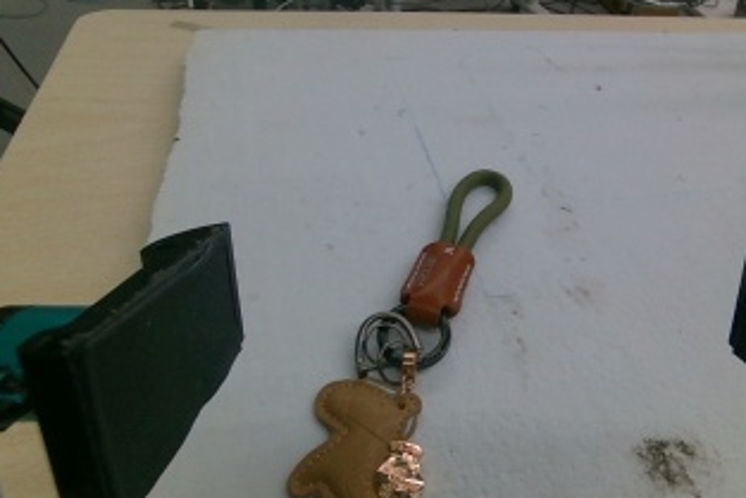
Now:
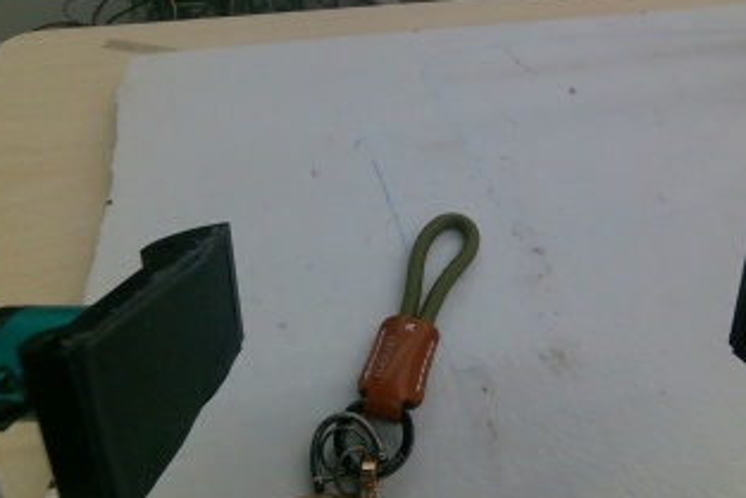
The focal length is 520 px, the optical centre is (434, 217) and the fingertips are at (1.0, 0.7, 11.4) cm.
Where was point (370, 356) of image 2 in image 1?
[412, 272]
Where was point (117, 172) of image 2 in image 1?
[184, 117]
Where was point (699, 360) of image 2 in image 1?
[714, 307]
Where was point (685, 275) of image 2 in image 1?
[701, 240]
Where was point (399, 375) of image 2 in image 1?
[439, 287]
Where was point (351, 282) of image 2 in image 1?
[393, 218]
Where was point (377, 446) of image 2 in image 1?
[416, 346]
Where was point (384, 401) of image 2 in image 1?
[424, 308]
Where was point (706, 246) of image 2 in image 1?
[722, 220]
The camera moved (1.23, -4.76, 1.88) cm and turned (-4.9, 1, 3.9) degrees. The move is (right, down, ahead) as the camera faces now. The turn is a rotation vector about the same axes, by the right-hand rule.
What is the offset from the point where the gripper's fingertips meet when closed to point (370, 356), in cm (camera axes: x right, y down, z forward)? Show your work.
Match in image 1: (412, 272)
Lens distortion: small
Corrected for the turn = (412, 272) rotated by (4.9, -1, -3.9) degrees = (405, 229)
Disparity in y = 229 - 356 = -127 px
Pixels from centre = 229 - 217 = 12 px
Depth = (focal length * move down - pixels from centre * move ahead) / disparity = (520 * (-4.76) - 12 * 1.88) / (-127) = (-2475.2 - 22.56) / (-127) = -2497.76 / (-127) = 19.7 cm
Right of the camera = (x - centre x) * depth / focal length = (370 - 434) * 19.7 / 520 = -2.4 cm
Down from the camera = (y - centre y) * depth / focal length = (356 - 217) * 19.7 / 520 = 5.3 cm
From the fingertips = (right, down, depth) - fingertips = (-2.4, 5.3, 19.7) - (1.0, 0.7, 11.4) = (-3.4, 4.6, 8.3) cm
Between the fingers? no
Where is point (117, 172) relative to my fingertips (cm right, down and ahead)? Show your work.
Match in image 1: (184, 117)
Lens distortion: small
Corrected for the turn = (184, 117) rotated by (4.9, -1, -3.9) degrees = (160, 87)
Disparity in y = 87 - 172 = -85 px
Pixels from centre = 87 - 217 = -130 px
Depth = (focal length * move down - pixels from centre * move ahead) / disparity = (520 * (-4.76) - (-130) * 1.88) / (-85) = (-2475.2 - (-244.4)) / (-85) = -2230.8 / (-85) = 26.2 cm
Right of the camera = (x - centre x) * depth / focal length = (117 - 434) * 26.2 / 520 = -16.0 cm
Down from the camera = (y - centre y) * depth / focal length = (172 - 217) * 26.2 / 520 = -2.3 cm
From the fingertips = (right, down, depth) - fingertips = (-16.0, -2.3, 26.2) - (1.0, 0.7, 11.4) = (-17.0, -3.0, 14.8) cm
Between the fingers? no
